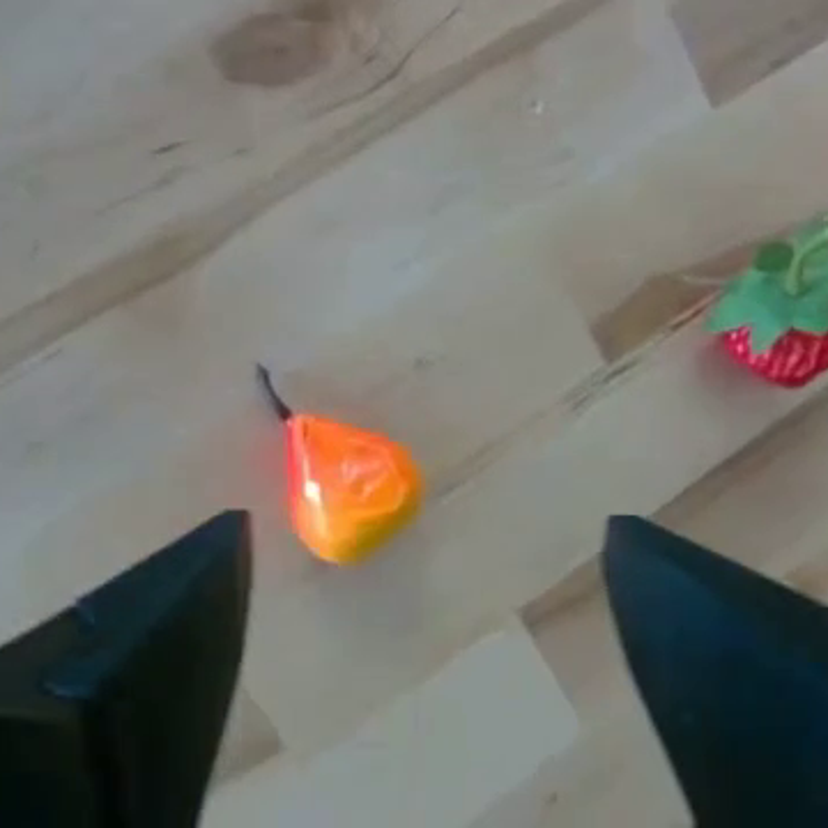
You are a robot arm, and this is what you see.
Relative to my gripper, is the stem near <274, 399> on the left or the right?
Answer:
Left.
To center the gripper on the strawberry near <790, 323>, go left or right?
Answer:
Right.
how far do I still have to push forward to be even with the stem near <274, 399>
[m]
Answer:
0.080 metres.
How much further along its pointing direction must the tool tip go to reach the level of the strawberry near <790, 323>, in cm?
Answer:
9.0 centimetres.
